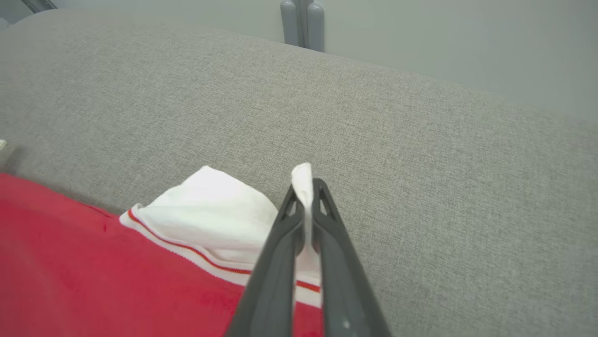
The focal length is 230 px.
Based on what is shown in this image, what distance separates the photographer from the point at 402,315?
0.15 m

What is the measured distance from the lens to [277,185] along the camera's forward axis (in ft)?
0.63

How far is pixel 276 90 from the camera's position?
24.4 centimetres

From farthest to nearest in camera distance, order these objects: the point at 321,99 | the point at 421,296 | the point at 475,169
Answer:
1. the point at 321,99
2. the point at 475,169
3. the point at 421,296

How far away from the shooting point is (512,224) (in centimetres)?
17.1

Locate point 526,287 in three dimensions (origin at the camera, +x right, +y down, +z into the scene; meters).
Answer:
(0.159, 0.084, 0.152)

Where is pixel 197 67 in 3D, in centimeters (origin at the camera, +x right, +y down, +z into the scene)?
(-11.8, -11.7, 26.7)

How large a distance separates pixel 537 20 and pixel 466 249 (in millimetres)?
489

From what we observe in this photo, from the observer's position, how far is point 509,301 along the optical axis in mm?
149

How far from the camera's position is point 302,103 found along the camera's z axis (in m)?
0.23

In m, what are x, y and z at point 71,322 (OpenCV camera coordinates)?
(-0.159, 0.109, 0.150)

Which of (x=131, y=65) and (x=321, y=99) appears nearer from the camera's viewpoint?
(x=321, y=99)

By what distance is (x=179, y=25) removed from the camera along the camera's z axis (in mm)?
316

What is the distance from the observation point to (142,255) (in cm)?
16.8

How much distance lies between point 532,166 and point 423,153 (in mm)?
95

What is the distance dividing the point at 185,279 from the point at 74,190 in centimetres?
14.4

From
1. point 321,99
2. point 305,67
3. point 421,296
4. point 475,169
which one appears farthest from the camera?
point 305,67

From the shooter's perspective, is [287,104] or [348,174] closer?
[348,174]

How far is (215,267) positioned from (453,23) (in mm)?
580

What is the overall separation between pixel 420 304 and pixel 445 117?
170 mm

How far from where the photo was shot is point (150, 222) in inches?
5.25

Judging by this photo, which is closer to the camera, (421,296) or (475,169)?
(421,296)

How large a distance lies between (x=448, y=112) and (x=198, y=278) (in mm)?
264
